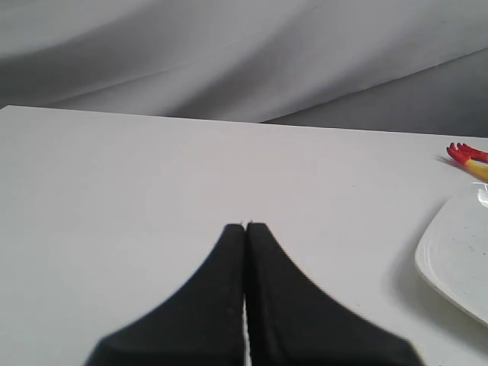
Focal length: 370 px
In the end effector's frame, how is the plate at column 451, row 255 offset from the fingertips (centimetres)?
21.2 centimetres right, 14.9 centimetres down, 23.0 centimetres forward
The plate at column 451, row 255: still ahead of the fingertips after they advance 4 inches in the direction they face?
Yes
